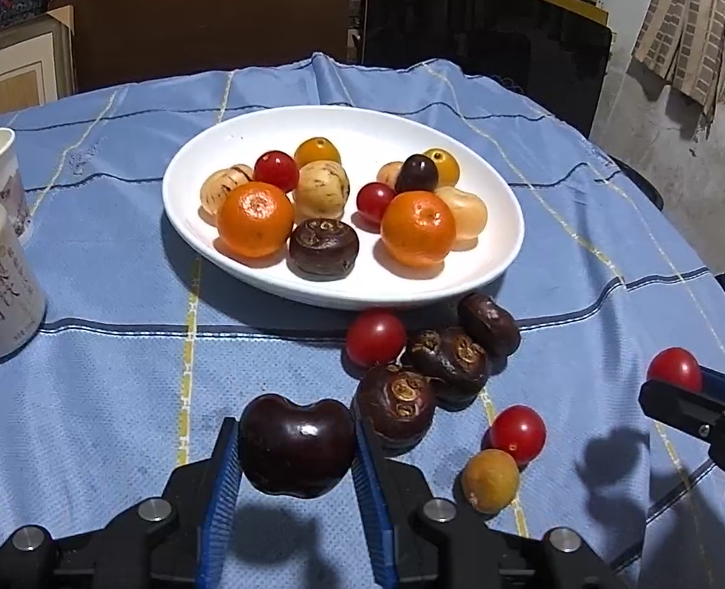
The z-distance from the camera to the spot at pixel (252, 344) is twenty-two centimetres.
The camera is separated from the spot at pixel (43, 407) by seventeen centimetres.
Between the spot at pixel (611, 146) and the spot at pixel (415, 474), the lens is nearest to the spot at pixel (415, 474).
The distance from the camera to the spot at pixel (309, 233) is twenty-four centimetres.
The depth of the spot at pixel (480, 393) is twenty-two centimetres.
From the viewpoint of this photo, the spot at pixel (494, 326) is twenty-one centimetres away.
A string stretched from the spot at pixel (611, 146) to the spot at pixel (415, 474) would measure one hundred eighty-seven centimetres.
